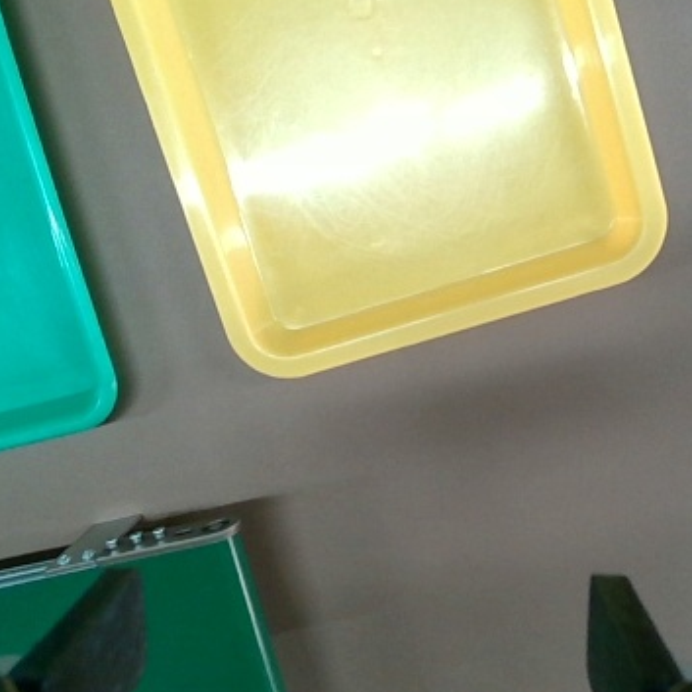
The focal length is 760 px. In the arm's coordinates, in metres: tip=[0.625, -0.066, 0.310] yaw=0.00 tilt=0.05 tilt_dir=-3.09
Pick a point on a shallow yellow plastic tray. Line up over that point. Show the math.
Shallow yellow plastic tray: at (373, 30)
Where the gripper would land: (426, 353)
Gap right in the image: about -0.028 m
Gap up in the image: about 0.194 m
Image right, in the arm's axes = (cos(yaw), sin(yaw)) = (cos(0.00), sin(0.00)) = (1.000, 0.000)
Image up, in the arm's axes = (-sin(yaw), cos(yaw)) = (0.000, 1.000)
Move = gap right * image right + gap up * image up = -0.028 * (1.000, 0.000) + 0.194 * (0.000, 1.000) = (-0.028, 0.194) m
Goal = tip + move = (0.625, -0.066) + (-0.028, 0.194) = (0.597, 0.128) m
Length of the move = sqrt((-0.028)^2 + 0.194^2) = 0.196 m
Lined up to begin with (within 0.02 m)? 0.196 >= 0.02, so no
